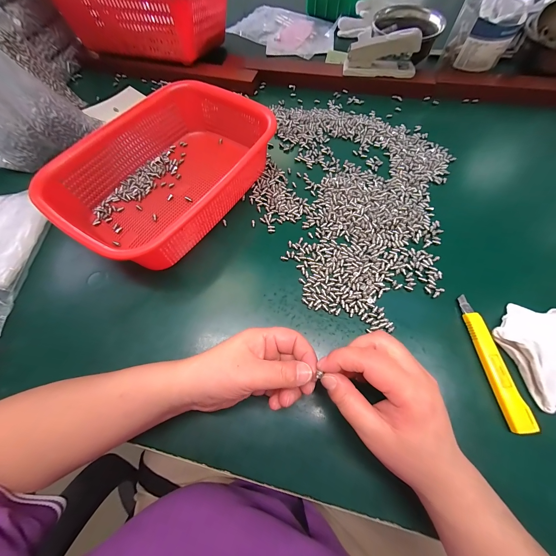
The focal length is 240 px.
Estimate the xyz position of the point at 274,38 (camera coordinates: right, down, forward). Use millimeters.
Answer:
(-9, -533, 523)

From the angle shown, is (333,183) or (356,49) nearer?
(333,183)

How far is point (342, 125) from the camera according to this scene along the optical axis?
403 millimetres

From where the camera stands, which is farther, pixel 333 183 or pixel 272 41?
pixel 272 41

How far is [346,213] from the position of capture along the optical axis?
0.318 meters

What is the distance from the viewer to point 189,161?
0.381 meters

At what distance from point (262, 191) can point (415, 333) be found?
278 millimetres

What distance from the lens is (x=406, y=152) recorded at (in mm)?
371

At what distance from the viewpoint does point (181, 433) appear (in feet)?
0.751

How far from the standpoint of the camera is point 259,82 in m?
0.458

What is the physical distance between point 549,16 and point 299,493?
812 mm

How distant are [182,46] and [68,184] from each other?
33.0cm

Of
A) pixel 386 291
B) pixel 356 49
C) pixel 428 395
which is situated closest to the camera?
pixel 428 395

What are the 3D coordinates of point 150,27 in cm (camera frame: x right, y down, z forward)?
(-23.2, -45.5, 42.8)

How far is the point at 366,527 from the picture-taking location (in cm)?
36.3

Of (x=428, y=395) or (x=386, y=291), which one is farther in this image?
(x=386, y=291)

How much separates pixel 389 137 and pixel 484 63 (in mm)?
224

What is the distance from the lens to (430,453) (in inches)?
6.36

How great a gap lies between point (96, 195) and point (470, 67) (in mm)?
661

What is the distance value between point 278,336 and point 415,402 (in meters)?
0.114

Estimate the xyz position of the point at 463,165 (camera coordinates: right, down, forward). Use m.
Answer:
(0.506, -0.307, 0.641)

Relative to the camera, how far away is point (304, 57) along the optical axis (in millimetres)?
498

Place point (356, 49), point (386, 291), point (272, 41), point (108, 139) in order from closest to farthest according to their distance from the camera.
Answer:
point (386, 291)
point (108, 139)
point (356, 49)
point (272, 41)
